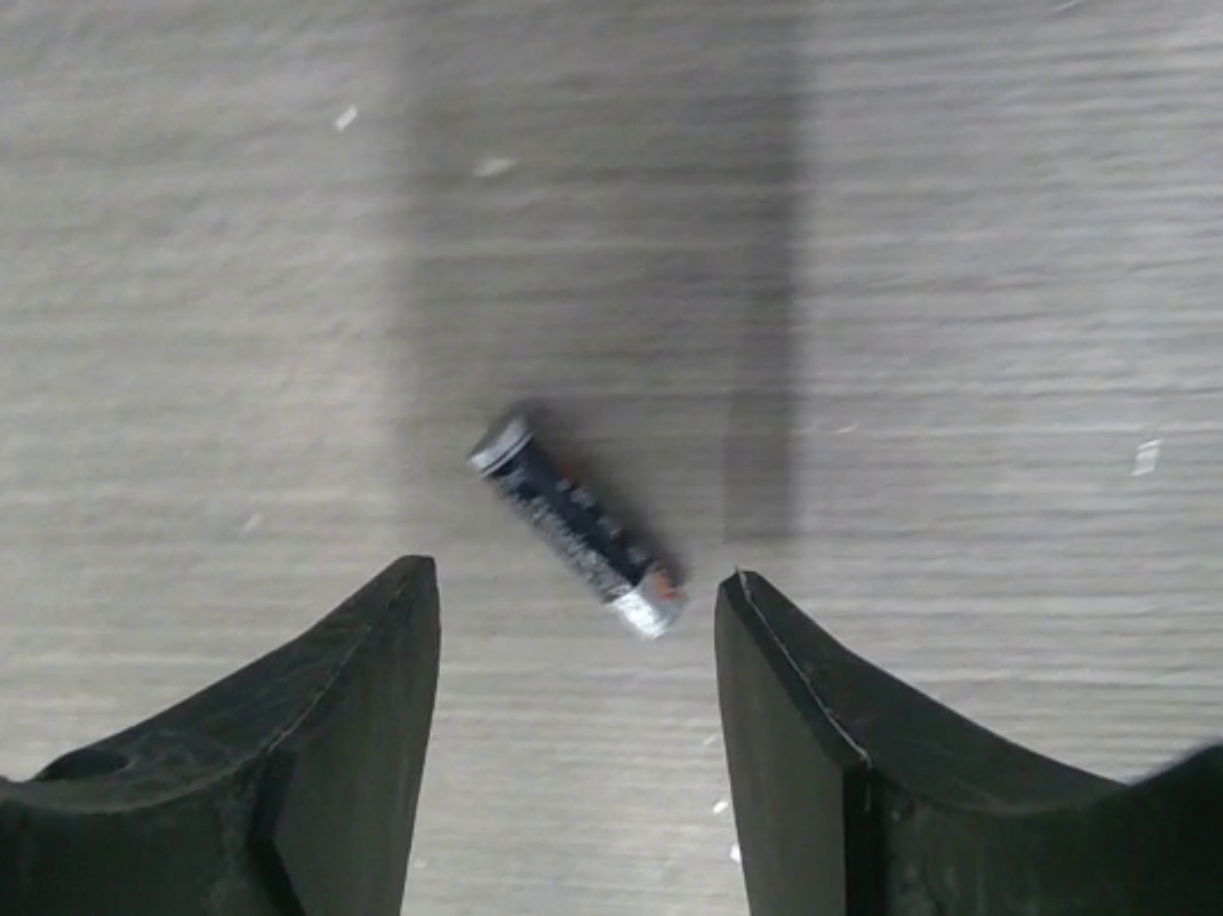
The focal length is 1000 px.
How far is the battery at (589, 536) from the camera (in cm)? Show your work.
True size: about 4.4 cm
Edges: (488, 430), (672, 623)
Apparent size = sqrt((672 - 488)^2 + (623 - 430)^2) = 267 px
Distance from the camera = focal length * true size / apparent size = 1000 * 4.4 / 267 = 16.5 cm
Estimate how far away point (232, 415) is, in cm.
16.4
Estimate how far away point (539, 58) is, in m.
0.133
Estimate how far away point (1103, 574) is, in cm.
15.5
